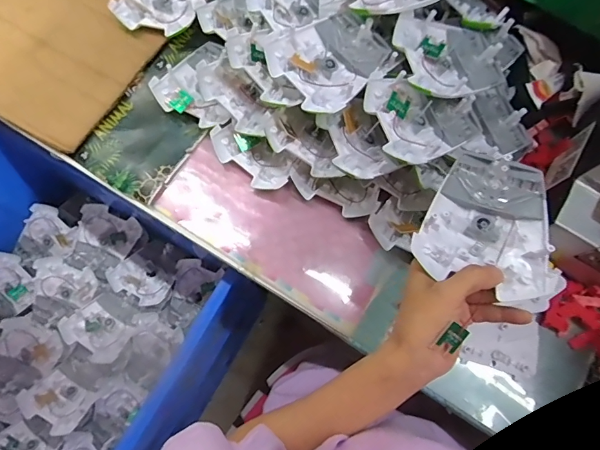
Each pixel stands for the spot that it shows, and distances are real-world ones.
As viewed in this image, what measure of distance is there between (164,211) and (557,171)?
0.434 metres

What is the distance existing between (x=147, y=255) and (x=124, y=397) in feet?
0.727

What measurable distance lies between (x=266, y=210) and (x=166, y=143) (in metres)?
0.143

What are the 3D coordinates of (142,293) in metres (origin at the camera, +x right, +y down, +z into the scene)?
(-0.253, 0.111, 0.659)

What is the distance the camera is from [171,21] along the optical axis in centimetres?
50.0

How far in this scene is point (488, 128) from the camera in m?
0.429

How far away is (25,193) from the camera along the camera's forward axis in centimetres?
65.8

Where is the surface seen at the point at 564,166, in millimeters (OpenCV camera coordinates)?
(279, -62, 432)

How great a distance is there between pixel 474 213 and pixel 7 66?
55.0 centimetres

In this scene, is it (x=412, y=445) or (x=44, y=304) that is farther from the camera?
(x=44, y=304)

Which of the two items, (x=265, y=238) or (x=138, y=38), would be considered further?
(x=138, y=38)

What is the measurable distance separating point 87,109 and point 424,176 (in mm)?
390

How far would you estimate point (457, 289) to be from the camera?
28.5 cm

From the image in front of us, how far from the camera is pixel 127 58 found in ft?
1.635

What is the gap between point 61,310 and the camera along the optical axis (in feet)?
2.148

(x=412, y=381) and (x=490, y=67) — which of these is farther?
(x=490, y=67)

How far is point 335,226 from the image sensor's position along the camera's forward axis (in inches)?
18.07

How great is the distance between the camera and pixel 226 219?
45.8 cm

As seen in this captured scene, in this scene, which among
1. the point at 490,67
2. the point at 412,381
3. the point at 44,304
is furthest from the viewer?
the point at 44,304

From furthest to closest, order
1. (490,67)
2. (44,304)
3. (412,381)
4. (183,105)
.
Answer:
(44,304) → (183,105) → (490,67) → (412,381)

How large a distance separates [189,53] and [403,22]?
261mm

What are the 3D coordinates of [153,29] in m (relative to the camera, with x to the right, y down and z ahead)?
(-0.178, -0.238, 0.499)

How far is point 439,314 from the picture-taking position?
0.933 feet
